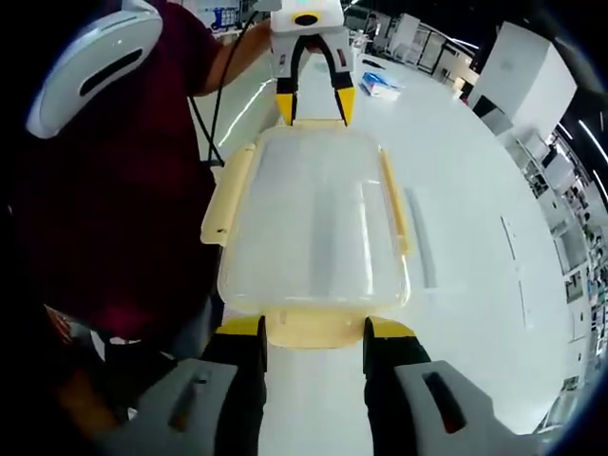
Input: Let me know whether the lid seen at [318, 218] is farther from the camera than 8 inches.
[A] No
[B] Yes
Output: [A]
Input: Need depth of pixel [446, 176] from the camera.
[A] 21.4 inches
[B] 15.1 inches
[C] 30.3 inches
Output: [B]
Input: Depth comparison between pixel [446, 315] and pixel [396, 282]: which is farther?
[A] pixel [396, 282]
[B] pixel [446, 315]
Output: [B]
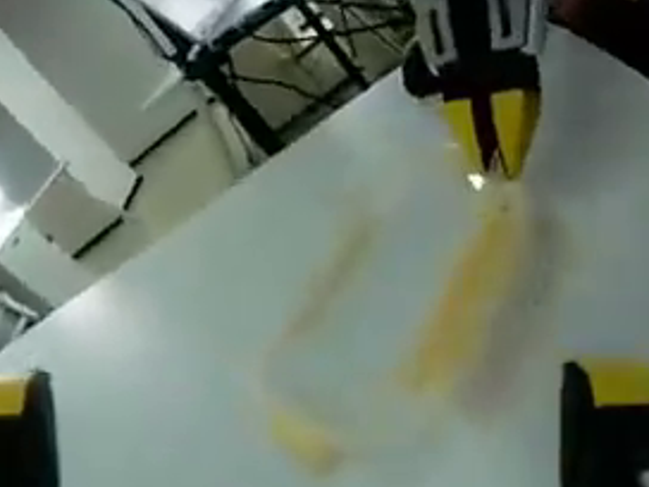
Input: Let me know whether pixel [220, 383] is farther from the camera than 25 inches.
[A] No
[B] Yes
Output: [A]
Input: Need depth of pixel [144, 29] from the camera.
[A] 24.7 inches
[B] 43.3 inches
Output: [A]
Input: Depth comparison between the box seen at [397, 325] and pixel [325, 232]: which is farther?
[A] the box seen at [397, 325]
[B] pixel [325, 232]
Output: [B]
